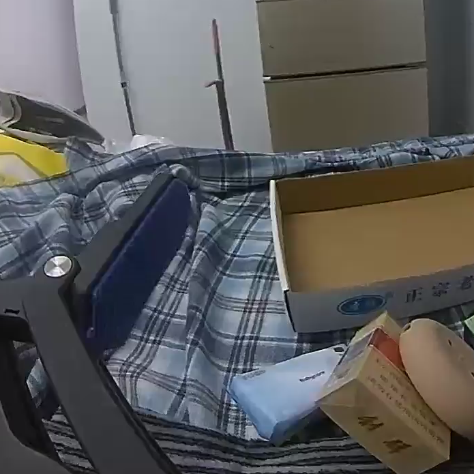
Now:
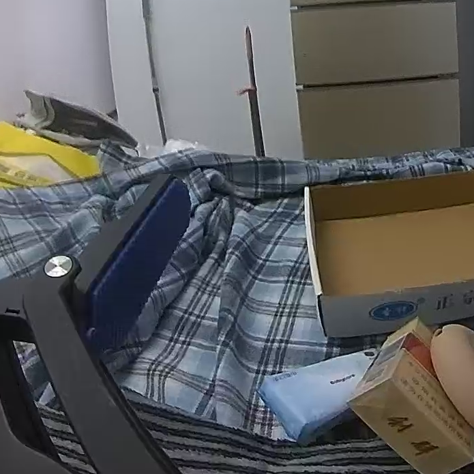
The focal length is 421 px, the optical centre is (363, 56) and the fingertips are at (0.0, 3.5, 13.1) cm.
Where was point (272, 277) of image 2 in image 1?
[240, 272]
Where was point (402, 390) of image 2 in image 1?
[370, 388]
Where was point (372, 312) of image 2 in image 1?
[340, 307]
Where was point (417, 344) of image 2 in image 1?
[385, 339]
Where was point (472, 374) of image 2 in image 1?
[443, 369]
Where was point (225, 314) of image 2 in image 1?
[193, 312]
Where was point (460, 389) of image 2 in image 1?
[431, 385]
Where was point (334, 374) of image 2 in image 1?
[304, 372]
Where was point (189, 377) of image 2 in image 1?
[161, 377]
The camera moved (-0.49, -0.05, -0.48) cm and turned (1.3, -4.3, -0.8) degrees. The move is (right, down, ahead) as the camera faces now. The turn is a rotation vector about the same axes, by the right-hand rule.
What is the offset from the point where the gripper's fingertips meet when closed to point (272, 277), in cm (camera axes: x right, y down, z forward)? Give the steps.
Same point in image 1: (240, 272)
Lens distortion: too large to triangulate
Depth: about 31.7 cm
Right of the camera: about -7.7 cm
Down from the camera: about 18.9 cm
Offset = (right, down, depth) - fingertips = (-7.7, 18.9, 31.7) - (0.0, 3.5, 13.1) = (-7.7, 15.4, 18.6) cm
Between the fingers? no
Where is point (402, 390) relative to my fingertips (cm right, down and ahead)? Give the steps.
Same point in image 1: (370, 388)
Lens distortion: too large to triangulate
Depth: about 12.0 cm
Right of the camera: about 1.5 cm
Down from the camera: about 12.5 cm
Offset = (right, down, depth) - fingertips = (1.5, 12.5, 12.0) - (0.0, 3.5, 13.1) = (1.5, 9.0, -1.1) cm
Between the fingers? no
